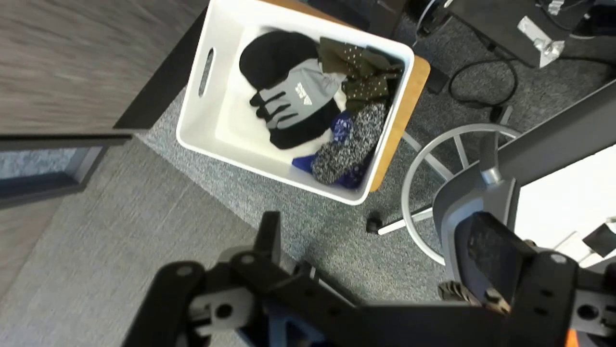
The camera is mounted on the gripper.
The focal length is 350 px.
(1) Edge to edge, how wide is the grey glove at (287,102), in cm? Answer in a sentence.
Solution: In reality, the grey glove at (287,102) is 9.5 cm wide.
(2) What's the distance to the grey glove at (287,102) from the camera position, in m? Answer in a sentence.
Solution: The grey glove at (287,102) sits 0.751 m from the camera.
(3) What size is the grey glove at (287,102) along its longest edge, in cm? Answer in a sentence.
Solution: The estimate for the length of the grey glove at (287,102) is 17.1 cm.
